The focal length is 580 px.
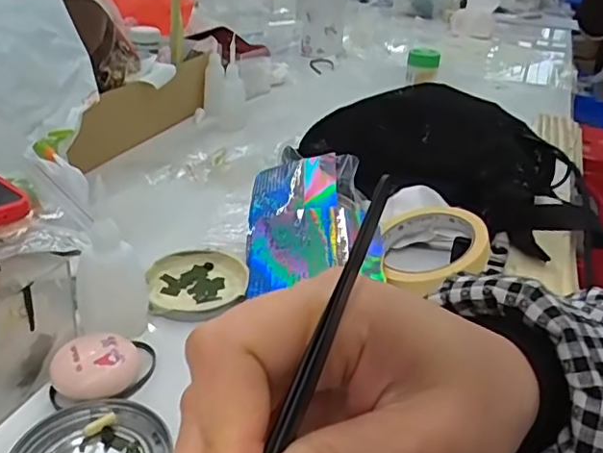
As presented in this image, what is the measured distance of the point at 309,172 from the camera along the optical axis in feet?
1.625

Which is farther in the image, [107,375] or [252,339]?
[107,375]

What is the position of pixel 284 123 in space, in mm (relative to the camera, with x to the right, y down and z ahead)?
(-31, -184, 1026)

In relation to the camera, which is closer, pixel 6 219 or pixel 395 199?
pixel 6 219

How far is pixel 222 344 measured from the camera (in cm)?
13.0

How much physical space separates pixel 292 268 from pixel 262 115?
1.921ft

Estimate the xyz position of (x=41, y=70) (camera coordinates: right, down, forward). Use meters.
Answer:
(-0.215, -0.129, 0.480)

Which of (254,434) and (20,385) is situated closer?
(254,434)

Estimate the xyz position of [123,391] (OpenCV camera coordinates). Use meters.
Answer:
(-0.104, 0.097, 0.341)

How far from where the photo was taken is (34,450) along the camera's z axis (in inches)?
12.09

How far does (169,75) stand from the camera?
26.96 inches

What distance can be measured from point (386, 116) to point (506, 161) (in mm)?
142

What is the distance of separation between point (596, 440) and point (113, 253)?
28.7 centimetres

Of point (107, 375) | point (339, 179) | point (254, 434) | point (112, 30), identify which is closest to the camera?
point (254, 434)

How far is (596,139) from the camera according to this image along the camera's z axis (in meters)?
1.746

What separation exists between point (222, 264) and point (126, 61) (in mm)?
316

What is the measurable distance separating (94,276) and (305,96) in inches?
37.86

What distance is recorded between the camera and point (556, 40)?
6.677 feet

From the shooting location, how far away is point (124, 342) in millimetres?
356

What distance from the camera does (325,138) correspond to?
2.261 feet

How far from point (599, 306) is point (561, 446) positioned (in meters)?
0.087

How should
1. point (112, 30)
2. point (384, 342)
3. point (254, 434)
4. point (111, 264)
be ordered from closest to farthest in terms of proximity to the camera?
1. point (254, 434)
2. point (384, 342)
3. point (111, 264)
4. point (112, 30)

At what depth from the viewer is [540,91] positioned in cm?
104.3
